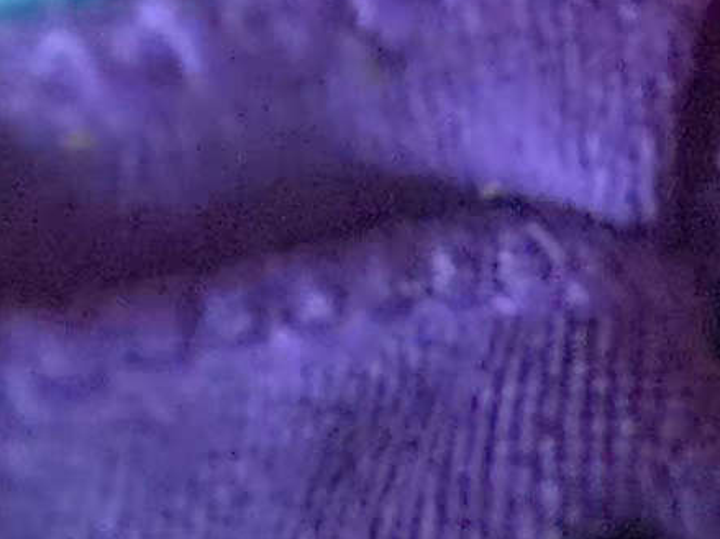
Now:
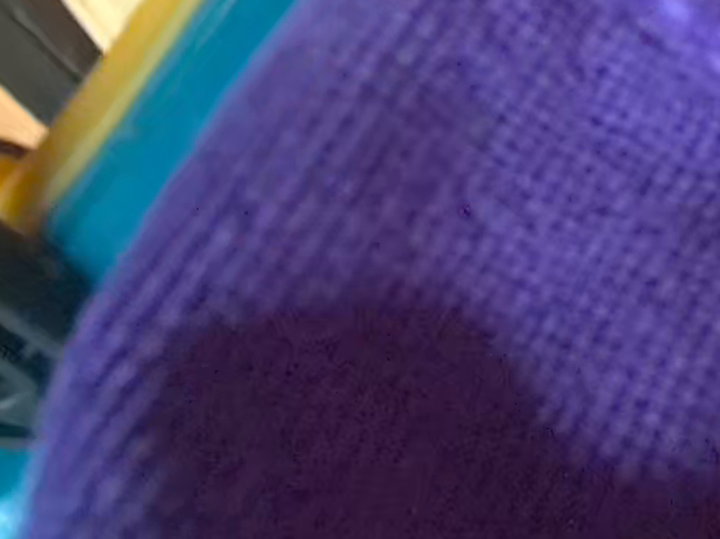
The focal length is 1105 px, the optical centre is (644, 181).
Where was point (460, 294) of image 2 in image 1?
moved
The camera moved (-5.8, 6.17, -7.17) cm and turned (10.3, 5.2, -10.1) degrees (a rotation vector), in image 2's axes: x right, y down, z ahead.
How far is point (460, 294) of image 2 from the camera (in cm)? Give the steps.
In image 1: it moved, so can't triangulate
Depth ~ 5.8 cm
